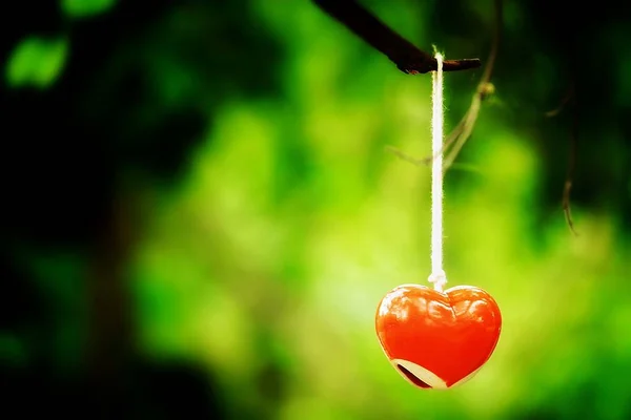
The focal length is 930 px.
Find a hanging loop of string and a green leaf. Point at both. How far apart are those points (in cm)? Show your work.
Hanging loop of string: at (436, 176), depth ~ 33.3 cm
Green leaf: at (36, 62), depth ~ 55.3 cm
Gap in the image plane ~ 22.3 cm
Depth gap = 55.3 - 33.3 = 22.0 cm
Total distance = sqrt(gap in the image plane**2 + depth gap**2) = sqrt(22.3**2 + 22.0**2) = 31.3 cm
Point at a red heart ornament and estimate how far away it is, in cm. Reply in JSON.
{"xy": [438, 333], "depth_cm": 32.2}
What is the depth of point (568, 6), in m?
0.641
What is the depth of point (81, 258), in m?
0.741
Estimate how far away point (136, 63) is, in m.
0.659
